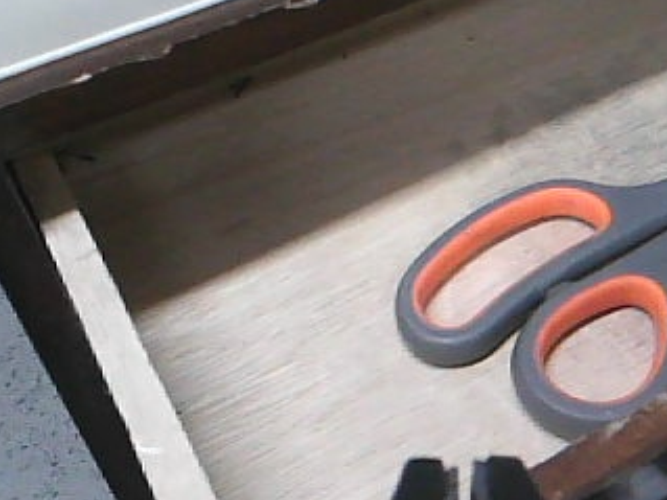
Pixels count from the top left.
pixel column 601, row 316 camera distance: 0.273 meters.
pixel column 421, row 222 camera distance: 0.310 meters.
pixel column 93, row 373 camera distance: 0.263 meters.
